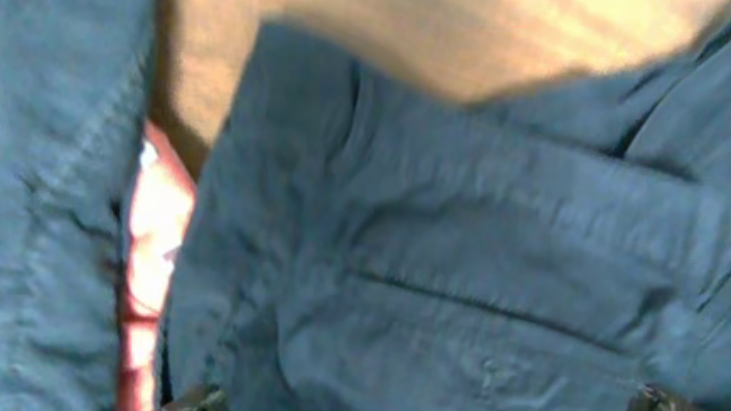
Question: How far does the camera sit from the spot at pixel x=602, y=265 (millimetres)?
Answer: roughly 278 mm

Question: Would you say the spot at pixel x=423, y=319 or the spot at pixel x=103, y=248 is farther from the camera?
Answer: the spot at pixel x=423, y=319

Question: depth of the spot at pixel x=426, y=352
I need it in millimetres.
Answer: roughly 253 mm

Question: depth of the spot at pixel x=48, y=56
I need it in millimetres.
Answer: roughly 223 mm

